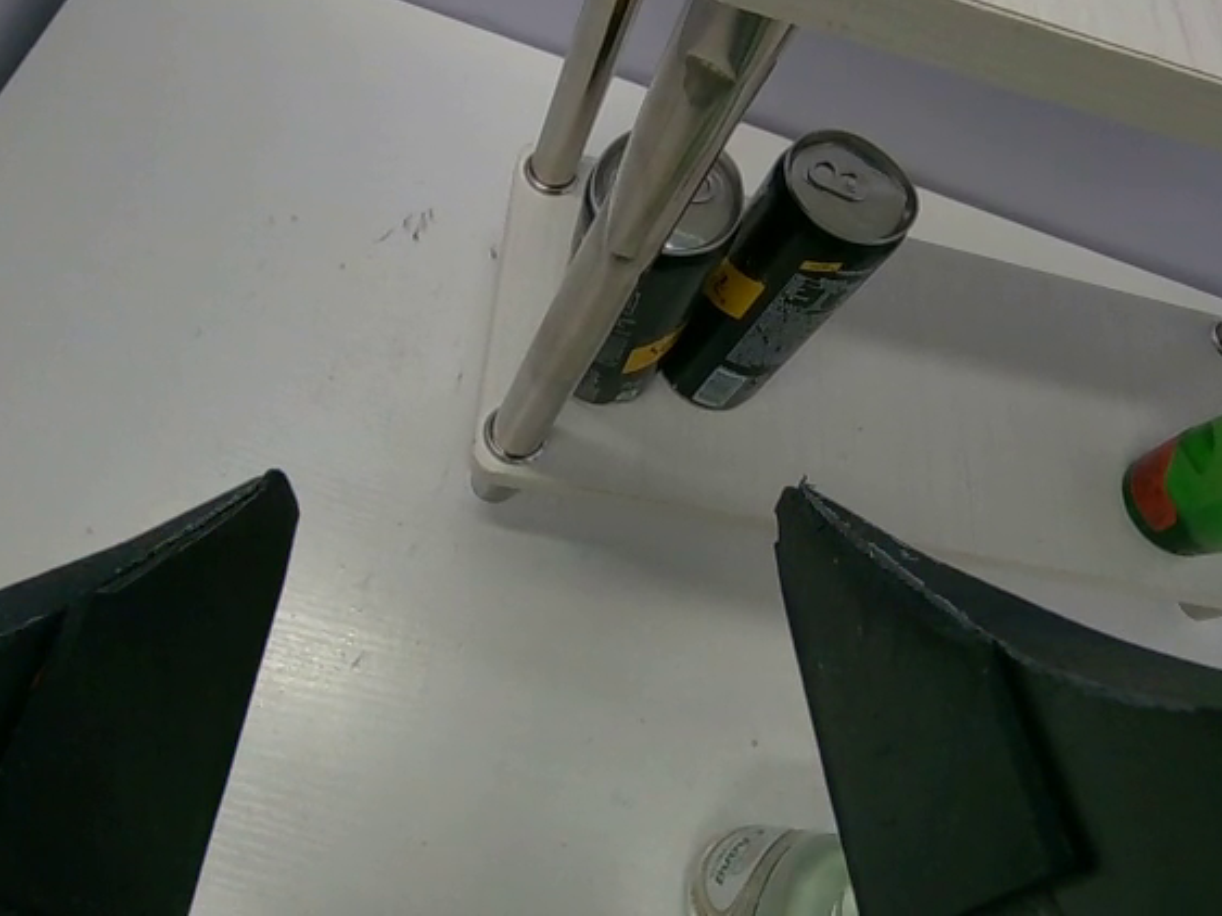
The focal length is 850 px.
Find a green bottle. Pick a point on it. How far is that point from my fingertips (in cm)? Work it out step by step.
Where the fingertips would meet: pixel (531, 501), depth ≈ 14.9 cm
Green bottle: pixel (1192, 493), depth ≈ 44.1 cm
Ahead = object depth − fingertip depth = 44.1 − 14.9 = 29.2 cm
Right of the fingertips ≈ 33.5 cm
Down from the fingertips ≈ 3.1 cm
Straight-line distance = √(ahead² + right² + down²) = √(29.2² + 33.5² + 3.1²) = 44.5 cm
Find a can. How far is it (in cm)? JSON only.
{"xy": [832, 211], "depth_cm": 31.3}
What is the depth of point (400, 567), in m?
0.429
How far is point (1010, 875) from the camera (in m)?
0.073
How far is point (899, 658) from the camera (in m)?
0.095
